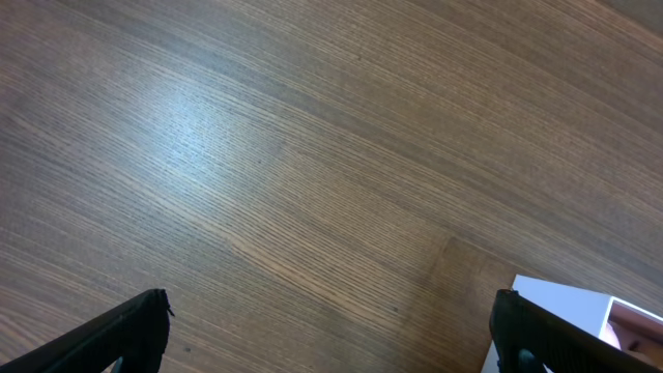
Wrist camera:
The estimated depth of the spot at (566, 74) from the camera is 0.323 m.
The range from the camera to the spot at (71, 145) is 0.273 m.
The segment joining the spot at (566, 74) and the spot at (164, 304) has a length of 0.385 m.
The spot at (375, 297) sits 0.279 m from the camera.
